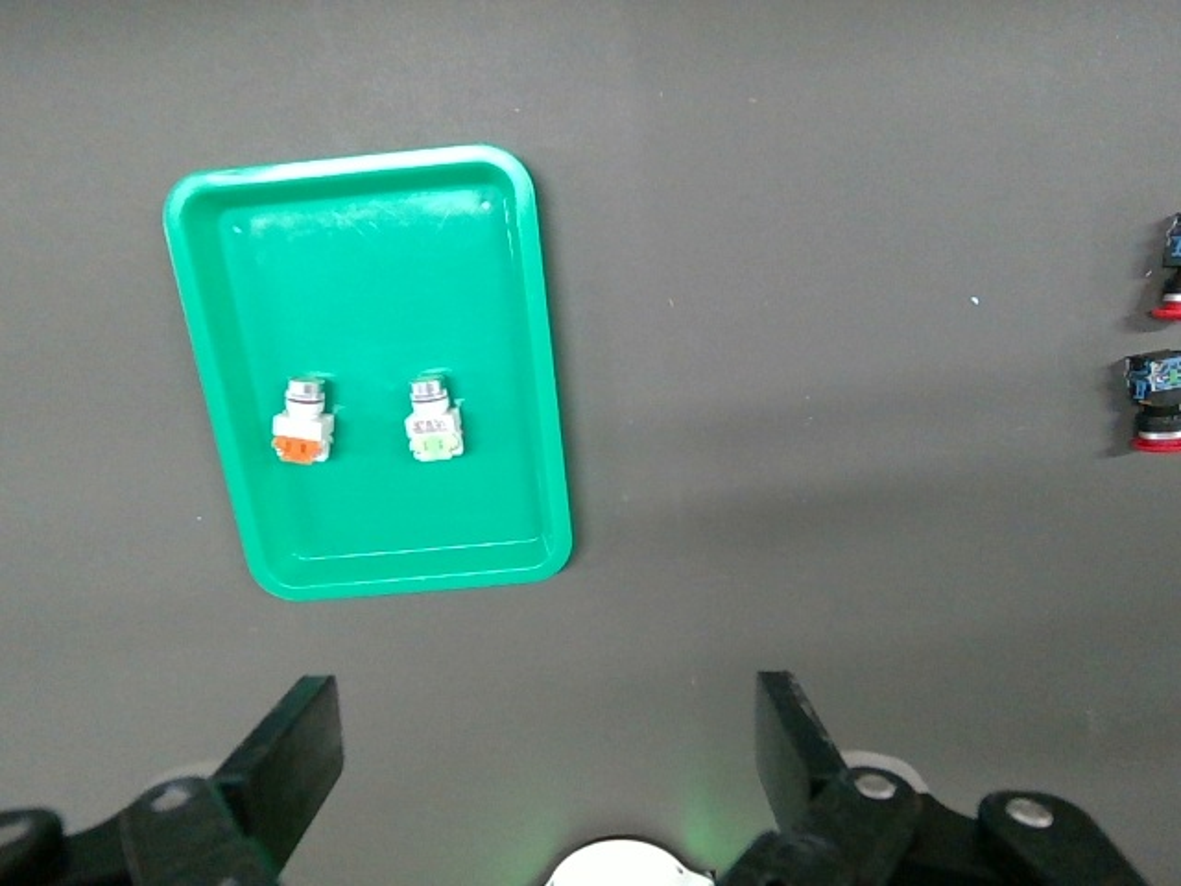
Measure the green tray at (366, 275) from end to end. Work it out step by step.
True span ≈ 33.3 cm
Endpoints: (344, 158), (392, 593)
Span in pixels = sqrt((392 - 344)^2 + (593 - 158)^2) = 438 px
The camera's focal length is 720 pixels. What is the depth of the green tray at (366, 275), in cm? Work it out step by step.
Depth = focal length * true span / span in pixels = 720 * 33.3 / 438 = 54.7 cm
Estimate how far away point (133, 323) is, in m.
0.548
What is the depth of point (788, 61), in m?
0.498
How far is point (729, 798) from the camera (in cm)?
67.2
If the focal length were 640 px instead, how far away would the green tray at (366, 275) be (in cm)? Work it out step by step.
Depth = focal length * true span / span in pixels = 640 * 33.3 / 438 = 48.7 cm
